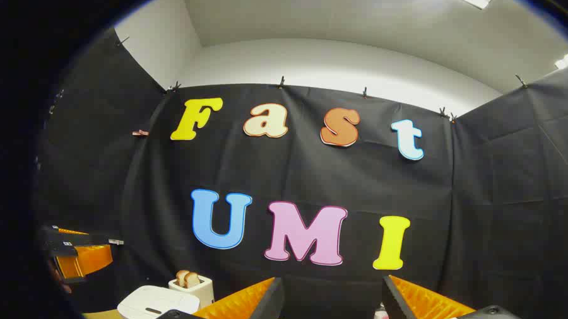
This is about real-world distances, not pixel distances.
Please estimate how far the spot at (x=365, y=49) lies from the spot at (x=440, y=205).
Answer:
From the spot at (x=365, y=49) to the spot at (x=440, y=205) it is 162.6 centimeters.
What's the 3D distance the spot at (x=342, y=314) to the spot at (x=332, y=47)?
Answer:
The vector from the spot at (x=342, y=314) to the spot at (x=332, y=47) has a length of 205.0 centimeters.
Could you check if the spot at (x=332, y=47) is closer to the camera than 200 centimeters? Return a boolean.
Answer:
true
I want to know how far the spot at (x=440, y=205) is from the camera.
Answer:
The photo places the spot at (x=440, y=205) at a depth of 81.8 centimeters.
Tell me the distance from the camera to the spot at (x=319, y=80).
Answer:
Relative to the camera, the spot at (x=319, y=80) sits at a depth of 129.1 centimeters.
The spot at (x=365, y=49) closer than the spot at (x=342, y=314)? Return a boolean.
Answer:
false
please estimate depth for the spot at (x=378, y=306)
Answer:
Seen from the camera, the spot at (x=378, y=306) lies at a depth of 63.5 centimeters.
